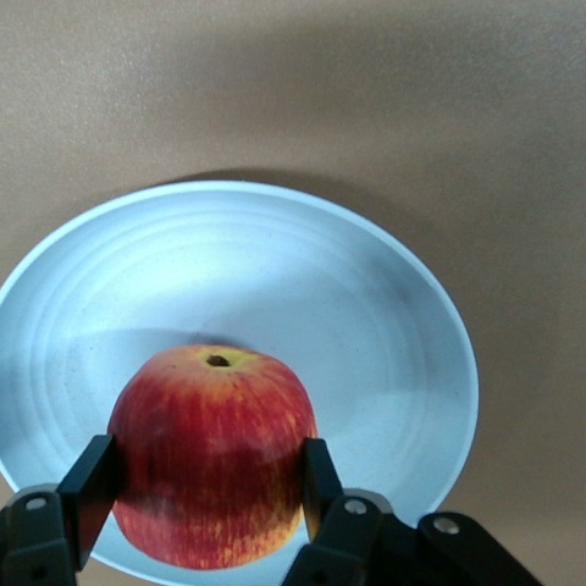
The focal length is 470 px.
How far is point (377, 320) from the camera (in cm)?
18.4
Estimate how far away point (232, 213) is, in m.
0.166
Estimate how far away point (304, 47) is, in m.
0.157
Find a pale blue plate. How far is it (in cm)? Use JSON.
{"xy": [276, 271], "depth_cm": 18.0}
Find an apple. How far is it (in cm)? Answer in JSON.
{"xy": [211, 421], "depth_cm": 13.3}
